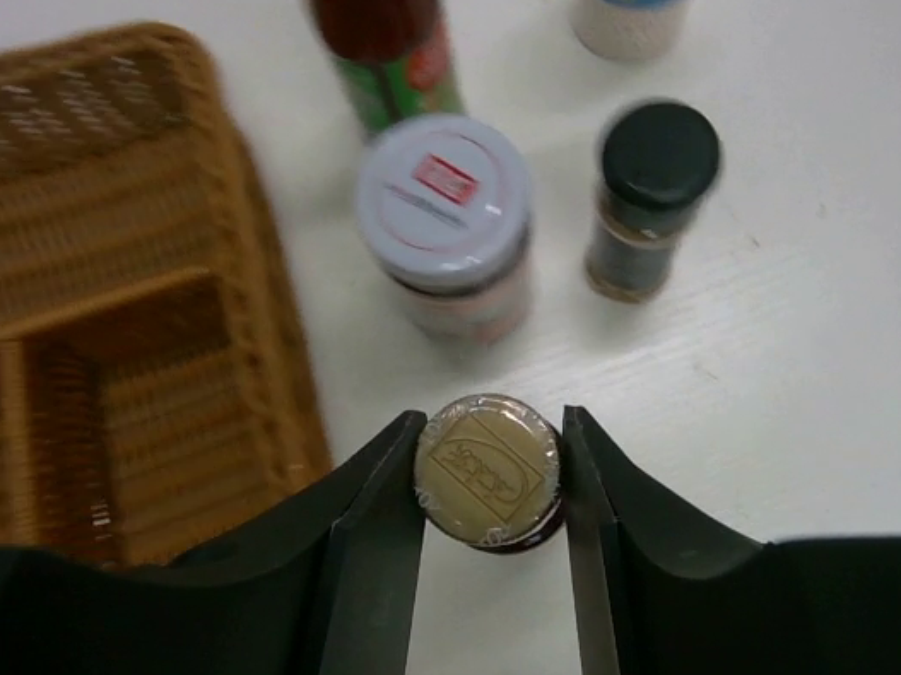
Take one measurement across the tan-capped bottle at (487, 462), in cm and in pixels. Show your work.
Physical size ≈ 3.0 cm
Edges: (487, 393), (487, 551)
Size in the image = 551 - 393 = 158 px
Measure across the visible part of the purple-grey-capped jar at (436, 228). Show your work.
Physical size ≈ 6.0 cm
Edges: (358, 228), (532, 228)
Size in the image = 532 - 358 = 174 px
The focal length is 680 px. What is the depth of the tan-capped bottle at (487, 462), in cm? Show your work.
Depth = focal length · physical size / size in the image = 680 · 3.0 / 158 = 12.9 cm
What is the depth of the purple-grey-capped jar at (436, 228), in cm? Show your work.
Depth = focal length · physical size / size in the image = 680 · 6.0 / 174 = 23.4 cm
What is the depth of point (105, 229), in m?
0.327
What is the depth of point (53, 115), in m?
0.312
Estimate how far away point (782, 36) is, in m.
0.351
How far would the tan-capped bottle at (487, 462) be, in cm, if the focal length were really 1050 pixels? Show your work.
Depth = focal length · physical size / size in the image = 1050 · 3.0 / 158 = 19.9 cm
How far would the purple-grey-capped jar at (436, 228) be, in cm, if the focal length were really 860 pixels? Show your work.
Depth = focal length · physical size / size in the image = 860 · 6.0 / 174 = 29.7 cm
